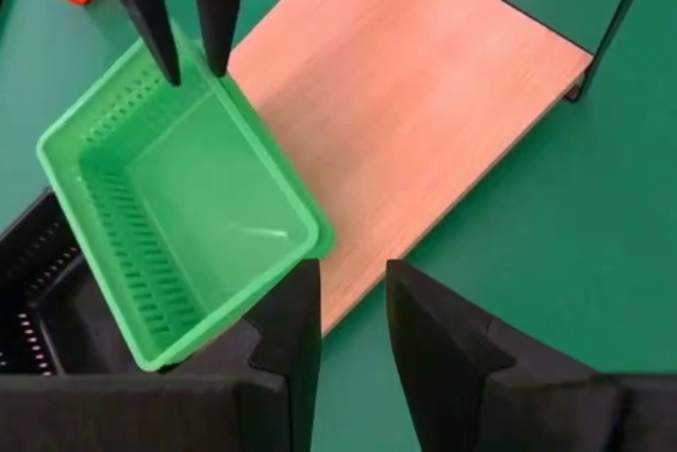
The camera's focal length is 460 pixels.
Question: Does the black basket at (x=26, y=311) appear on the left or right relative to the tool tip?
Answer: left

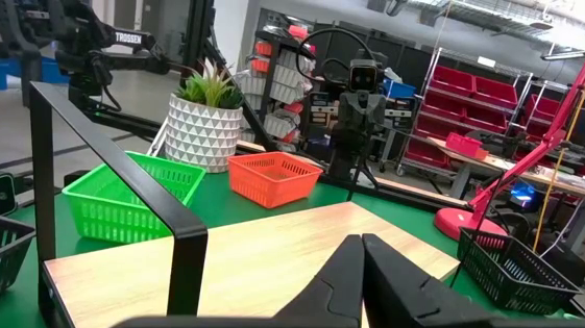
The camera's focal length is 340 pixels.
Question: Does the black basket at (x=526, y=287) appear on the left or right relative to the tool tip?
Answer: right

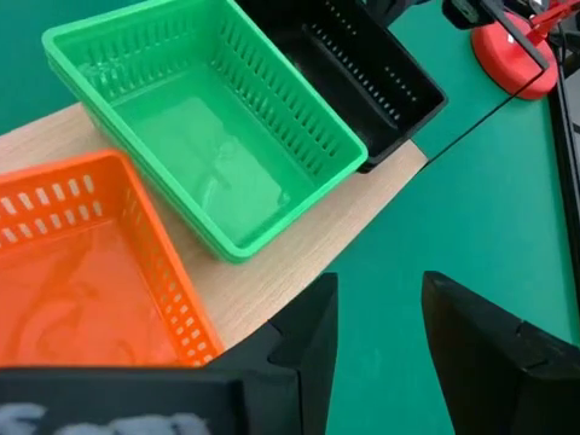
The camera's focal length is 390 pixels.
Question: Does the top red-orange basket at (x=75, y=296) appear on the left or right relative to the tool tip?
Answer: left

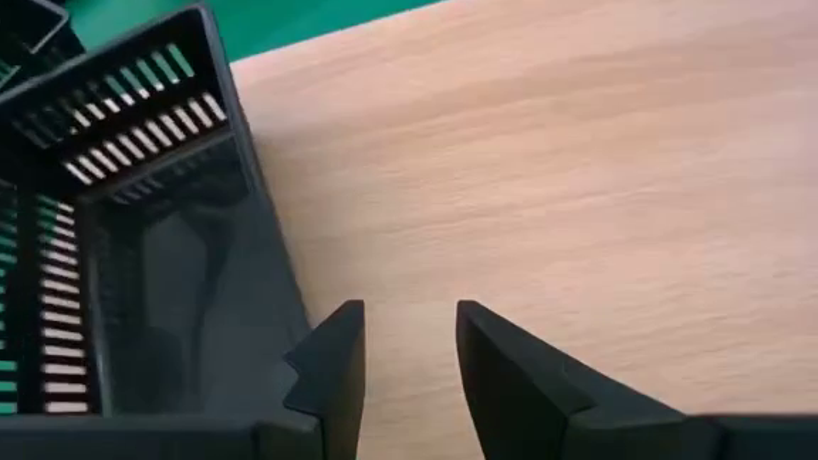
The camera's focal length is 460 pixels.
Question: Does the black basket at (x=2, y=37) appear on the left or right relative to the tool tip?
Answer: left

